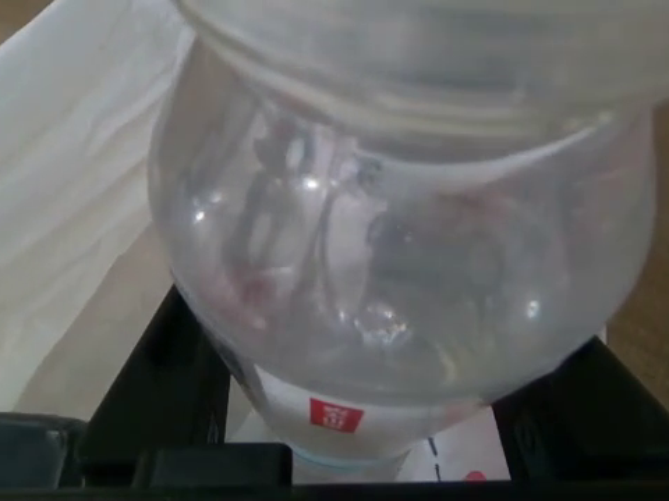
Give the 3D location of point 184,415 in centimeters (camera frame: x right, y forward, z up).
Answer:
(-2.3, 6.9, -2.6)

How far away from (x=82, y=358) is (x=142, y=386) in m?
0.14

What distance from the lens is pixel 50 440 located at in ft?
0.30

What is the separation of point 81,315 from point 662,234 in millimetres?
273

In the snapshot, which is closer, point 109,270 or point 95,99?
point 95,99

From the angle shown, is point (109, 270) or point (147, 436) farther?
point (109, 270)

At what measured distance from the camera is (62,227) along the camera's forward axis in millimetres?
158

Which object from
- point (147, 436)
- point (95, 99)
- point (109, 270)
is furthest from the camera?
point (109, 270)

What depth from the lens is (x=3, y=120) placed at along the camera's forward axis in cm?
13.4

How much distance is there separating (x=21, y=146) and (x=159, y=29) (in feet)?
0.21

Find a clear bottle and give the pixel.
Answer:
(406,279)

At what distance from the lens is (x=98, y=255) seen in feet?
0.58

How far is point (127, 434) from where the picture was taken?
2.58 inches

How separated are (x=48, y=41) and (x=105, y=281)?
95 millimetres

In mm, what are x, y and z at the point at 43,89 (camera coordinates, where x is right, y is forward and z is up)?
(-95, 142, 53)

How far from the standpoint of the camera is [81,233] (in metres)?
0.17

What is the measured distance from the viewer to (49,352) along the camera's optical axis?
17.9cm

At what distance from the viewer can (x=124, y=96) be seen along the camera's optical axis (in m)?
0.16
